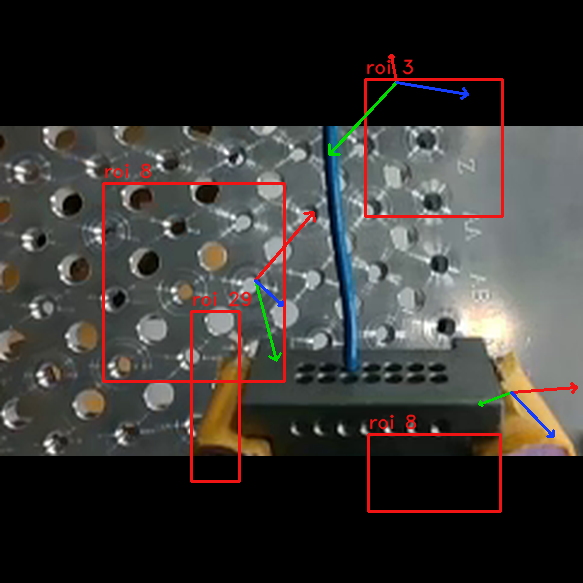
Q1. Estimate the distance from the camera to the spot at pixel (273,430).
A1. 0.114m

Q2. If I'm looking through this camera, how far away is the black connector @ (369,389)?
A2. 0.115m

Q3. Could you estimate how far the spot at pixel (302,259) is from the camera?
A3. 0.225m

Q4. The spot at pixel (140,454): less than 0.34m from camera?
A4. yes

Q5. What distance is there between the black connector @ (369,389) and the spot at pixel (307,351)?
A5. 0.017m

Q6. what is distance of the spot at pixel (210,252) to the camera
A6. 0.224m

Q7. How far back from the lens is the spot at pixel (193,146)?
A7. 0.224m

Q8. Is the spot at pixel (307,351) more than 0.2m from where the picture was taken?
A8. no

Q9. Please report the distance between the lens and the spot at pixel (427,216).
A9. 0.227m

